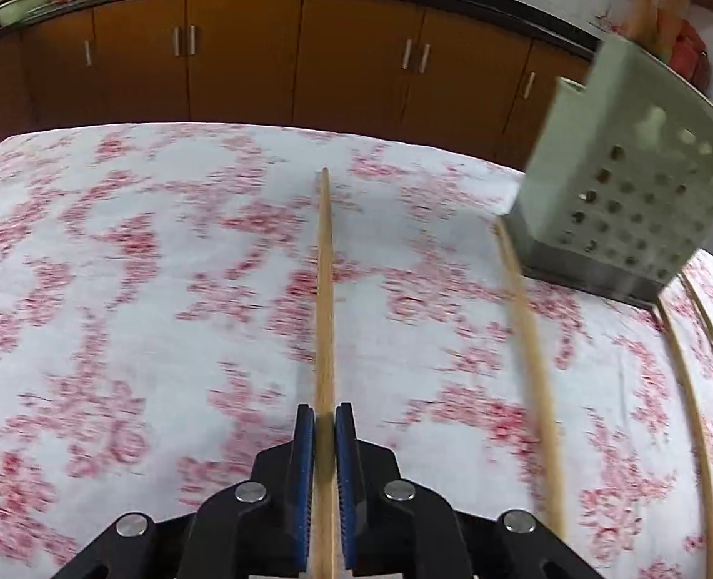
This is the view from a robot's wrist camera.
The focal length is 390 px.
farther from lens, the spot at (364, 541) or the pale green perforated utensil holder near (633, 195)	the pale green perforated utensil holder near (633, 195)
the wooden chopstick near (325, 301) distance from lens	16.4 cm
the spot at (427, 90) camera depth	115.5 cm
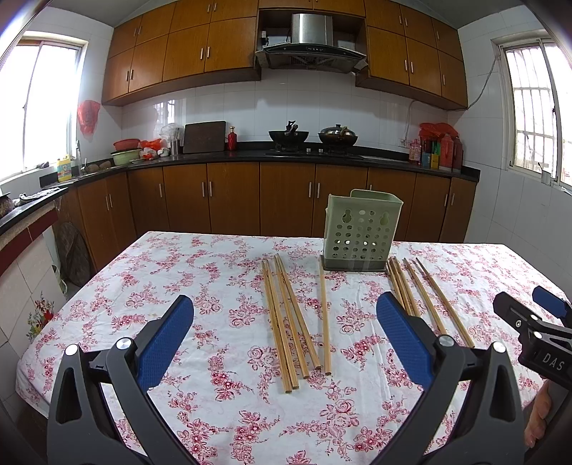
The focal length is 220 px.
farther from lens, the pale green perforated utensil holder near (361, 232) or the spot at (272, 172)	the spot at (272, 172)
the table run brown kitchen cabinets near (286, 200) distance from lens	151.1 cm
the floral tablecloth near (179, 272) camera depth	36.7 cm
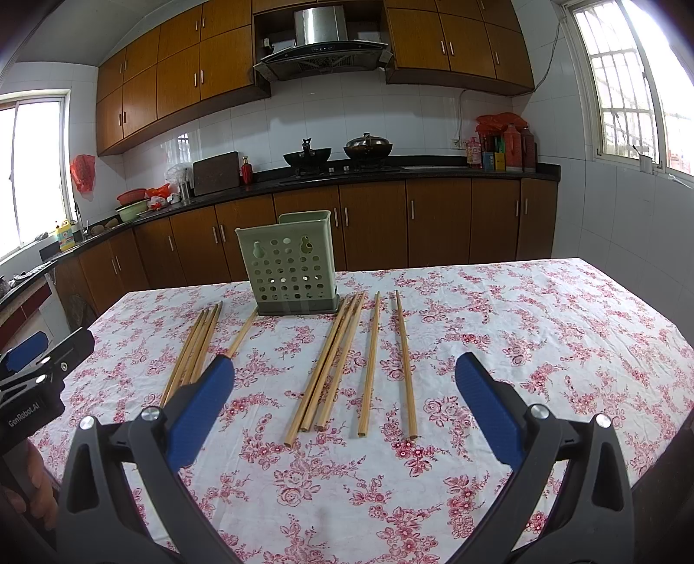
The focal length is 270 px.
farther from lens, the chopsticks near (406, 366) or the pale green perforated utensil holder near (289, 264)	the pale green perforated utensil holder
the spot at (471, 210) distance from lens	143.4 cm
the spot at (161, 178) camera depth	181.7 cm
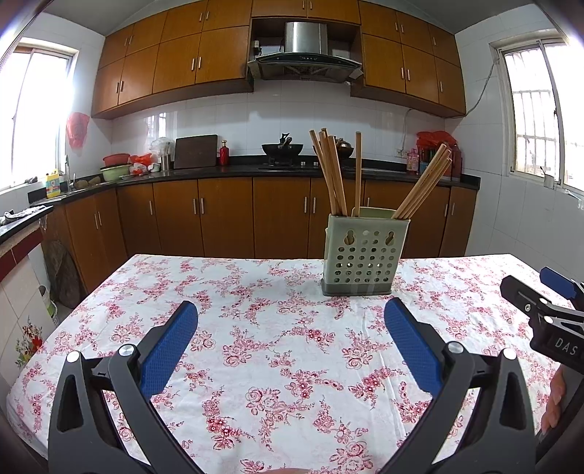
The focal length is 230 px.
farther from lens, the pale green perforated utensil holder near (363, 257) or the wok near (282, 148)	the wok
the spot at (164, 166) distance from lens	174.4 cm
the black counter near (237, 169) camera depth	146.4 cm
